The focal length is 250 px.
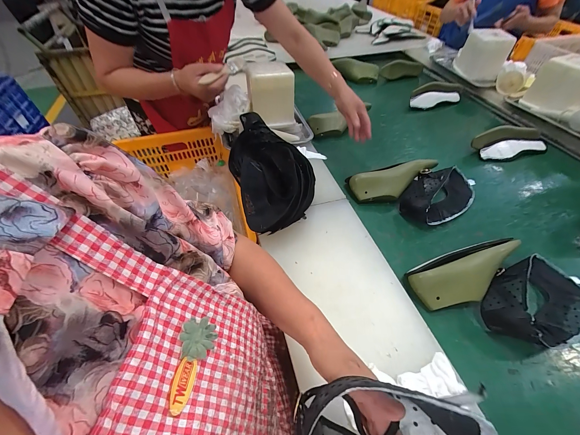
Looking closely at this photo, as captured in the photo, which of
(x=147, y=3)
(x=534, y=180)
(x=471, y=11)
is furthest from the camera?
(x=471, y=11)

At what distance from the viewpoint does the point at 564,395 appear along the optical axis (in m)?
0.418

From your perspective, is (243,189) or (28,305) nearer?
(28,305)

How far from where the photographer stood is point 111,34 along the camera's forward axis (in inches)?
23.44

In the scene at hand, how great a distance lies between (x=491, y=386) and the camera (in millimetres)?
426

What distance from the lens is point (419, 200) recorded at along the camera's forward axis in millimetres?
643

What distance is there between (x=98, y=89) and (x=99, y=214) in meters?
2.312

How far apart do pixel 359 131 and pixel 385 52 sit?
1104mm

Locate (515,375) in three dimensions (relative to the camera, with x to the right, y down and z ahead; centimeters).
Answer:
(40.2, 28.2, 44.1)

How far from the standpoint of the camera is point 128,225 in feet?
0.690

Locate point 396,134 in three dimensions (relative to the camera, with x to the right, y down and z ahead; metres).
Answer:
(0.406, -0.316, 0.946)

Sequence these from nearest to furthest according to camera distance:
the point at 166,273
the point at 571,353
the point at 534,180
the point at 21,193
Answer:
the point at 21,193 < the point at 166,273 < the point at 571,353 < the point at 534,180

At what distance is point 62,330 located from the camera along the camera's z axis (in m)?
0.154

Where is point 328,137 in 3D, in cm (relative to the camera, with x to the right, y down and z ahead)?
(14.9, -30.8, 94.9)

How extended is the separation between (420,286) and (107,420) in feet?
1.703

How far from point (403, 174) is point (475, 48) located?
91.5 cm

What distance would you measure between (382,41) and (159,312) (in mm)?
1757

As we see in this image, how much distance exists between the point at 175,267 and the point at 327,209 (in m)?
0.450

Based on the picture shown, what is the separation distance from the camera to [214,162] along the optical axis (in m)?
1.075

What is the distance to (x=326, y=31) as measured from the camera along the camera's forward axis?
146.7 centimetres

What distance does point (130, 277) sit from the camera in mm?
208

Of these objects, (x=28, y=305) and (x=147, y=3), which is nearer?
(x=28, y=305)
